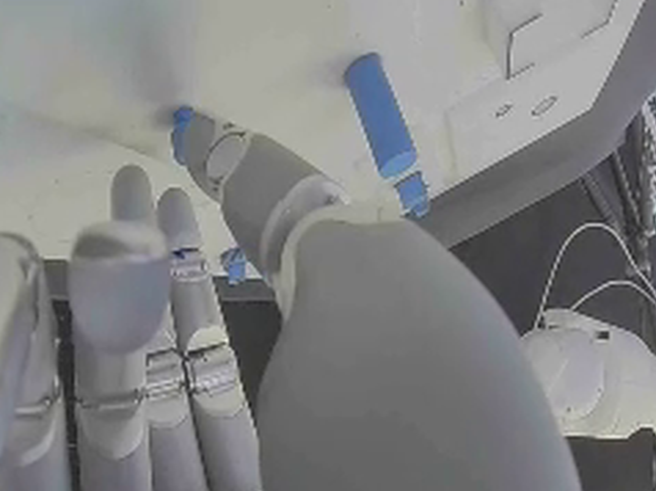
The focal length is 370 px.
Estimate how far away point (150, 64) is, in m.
0.12
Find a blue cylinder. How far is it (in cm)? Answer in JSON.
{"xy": [373, 100], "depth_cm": 13.4}
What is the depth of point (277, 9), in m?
0.12
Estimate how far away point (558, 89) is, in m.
0.22
